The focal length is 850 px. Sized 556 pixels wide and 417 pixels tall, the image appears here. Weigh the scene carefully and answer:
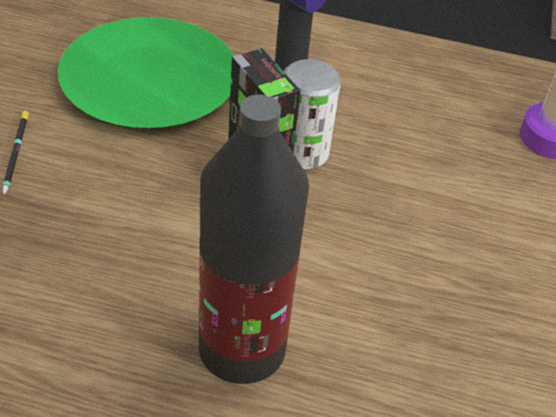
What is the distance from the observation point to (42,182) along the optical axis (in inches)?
39.05

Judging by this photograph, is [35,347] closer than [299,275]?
Yes

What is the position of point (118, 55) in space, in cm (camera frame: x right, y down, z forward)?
(-21.5, -20.6, 115.8)

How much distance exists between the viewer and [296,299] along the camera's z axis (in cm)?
90.2

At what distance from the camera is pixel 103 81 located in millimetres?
1119

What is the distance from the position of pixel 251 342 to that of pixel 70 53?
1.787 feet

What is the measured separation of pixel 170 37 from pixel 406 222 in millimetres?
437

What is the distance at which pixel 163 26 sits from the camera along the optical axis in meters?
1.19

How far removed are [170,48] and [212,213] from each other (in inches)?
22.07

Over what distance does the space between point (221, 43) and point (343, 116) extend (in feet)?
0.67

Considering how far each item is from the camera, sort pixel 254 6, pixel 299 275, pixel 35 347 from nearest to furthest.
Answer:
pixel 35 347 → pixel 299 275 → pixel 254 6

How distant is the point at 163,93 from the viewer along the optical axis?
1.11m

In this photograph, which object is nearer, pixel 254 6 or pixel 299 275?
pixel 299 275

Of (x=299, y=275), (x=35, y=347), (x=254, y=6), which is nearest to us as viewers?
(x=35, y=347)

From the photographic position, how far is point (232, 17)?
49.07 inches

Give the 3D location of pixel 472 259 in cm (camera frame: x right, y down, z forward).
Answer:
(22.0, 5.7, 95.9)

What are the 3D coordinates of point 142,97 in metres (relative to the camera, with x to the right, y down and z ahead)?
(-0.174, -0.143, 1.103)

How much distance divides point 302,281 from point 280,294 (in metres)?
0.18

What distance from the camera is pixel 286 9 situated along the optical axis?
1.00 m

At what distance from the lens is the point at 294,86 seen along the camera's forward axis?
0.89 metres

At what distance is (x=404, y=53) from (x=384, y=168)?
9.65 inches

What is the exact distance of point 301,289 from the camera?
912 millimetres
